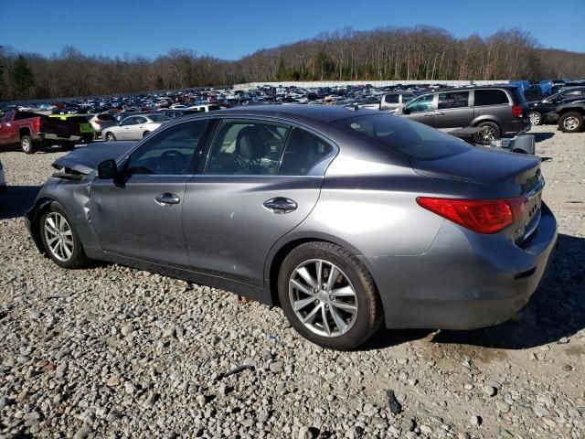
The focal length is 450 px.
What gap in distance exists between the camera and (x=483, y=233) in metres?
2.46

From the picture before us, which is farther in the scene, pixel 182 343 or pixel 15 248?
pixel 15 248

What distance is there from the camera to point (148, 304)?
151 inches

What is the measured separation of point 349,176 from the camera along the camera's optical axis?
2809mm

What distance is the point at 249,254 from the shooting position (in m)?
3.14

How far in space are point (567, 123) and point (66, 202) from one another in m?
17.2

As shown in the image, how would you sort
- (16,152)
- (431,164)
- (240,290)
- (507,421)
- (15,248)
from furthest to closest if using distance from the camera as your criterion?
(16,152) → (15,248) → (240,290) → (431,164) → (507,421)

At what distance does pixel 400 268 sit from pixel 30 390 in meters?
2.34

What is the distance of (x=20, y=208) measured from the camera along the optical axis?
777cm

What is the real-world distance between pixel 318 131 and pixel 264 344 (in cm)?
150

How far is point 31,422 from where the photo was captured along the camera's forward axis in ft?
8.18

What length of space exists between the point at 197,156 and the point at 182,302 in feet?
4.06

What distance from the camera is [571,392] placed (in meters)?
2.51

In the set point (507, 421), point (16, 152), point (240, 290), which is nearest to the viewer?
point (507, 421)

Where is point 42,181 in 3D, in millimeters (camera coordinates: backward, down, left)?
(-10516, -878, 5786)

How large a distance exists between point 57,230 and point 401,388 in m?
3.70

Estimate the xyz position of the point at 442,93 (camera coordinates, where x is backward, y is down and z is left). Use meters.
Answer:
(-14.52, -4.02, -4.80)

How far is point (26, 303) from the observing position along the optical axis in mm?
3988

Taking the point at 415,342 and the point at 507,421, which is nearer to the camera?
the point at 507,421

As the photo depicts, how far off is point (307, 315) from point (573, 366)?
1635 millimetres

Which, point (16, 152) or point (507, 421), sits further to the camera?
point (16, 152)

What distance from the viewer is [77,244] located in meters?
4.40

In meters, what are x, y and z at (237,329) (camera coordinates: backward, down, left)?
(-3.36, 0.81, 0.41)
